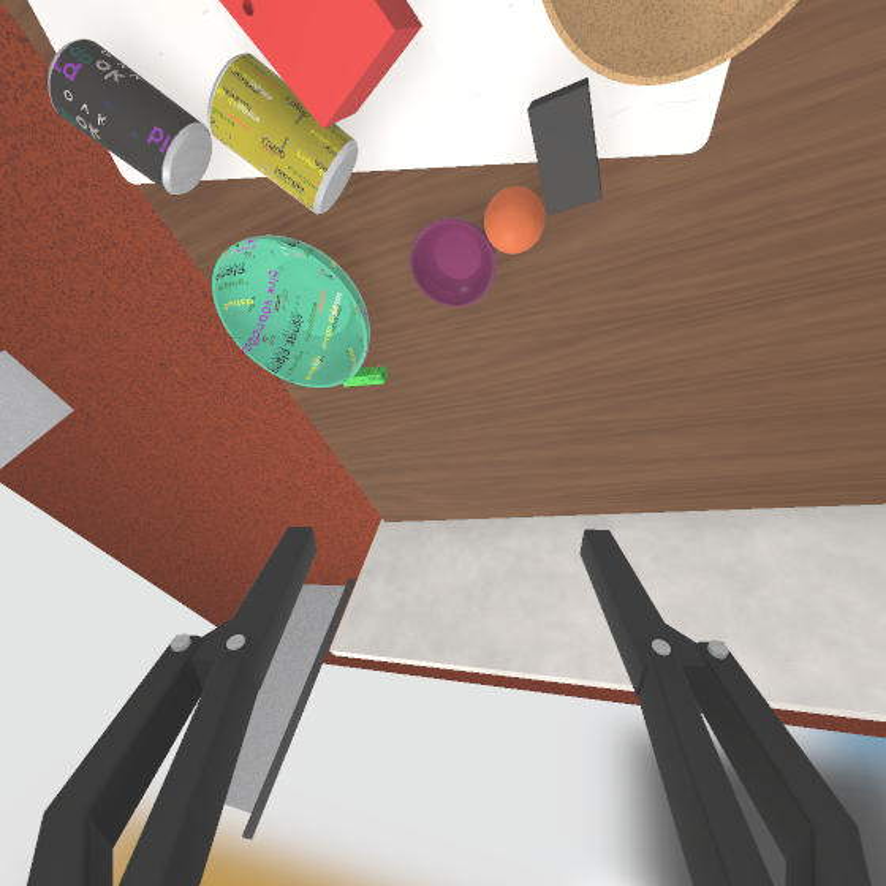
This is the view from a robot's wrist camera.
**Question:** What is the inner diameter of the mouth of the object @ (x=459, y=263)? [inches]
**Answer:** 3.5 inches

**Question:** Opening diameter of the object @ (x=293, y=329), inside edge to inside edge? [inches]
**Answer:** 7.2 inches

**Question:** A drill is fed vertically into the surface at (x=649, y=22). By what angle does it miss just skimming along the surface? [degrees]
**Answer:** 51 deg

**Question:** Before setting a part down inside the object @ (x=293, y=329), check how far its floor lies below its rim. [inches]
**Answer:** 2.2 inches

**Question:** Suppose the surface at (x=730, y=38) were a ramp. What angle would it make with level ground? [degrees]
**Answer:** 54 deg

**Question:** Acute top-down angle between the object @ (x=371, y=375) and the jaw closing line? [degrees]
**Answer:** 15 deg

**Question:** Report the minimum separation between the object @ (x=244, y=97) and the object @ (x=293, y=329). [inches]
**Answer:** 1.4 inches

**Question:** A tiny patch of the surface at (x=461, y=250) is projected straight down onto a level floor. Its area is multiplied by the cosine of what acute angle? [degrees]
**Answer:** 0 deg

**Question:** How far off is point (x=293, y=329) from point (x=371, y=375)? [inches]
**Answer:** 4.7 inches

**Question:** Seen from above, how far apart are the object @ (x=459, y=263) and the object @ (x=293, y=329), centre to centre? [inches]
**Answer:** 7.8 inches

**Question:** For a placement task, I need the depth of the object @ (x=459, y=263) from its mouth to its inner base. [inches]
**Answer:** 1.1 inches

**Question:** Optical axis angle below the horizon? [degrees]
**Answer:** 43 deg

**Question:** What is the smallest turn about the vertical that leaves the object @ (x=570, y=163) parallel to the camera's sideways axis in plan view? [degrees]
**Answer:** 69 deg

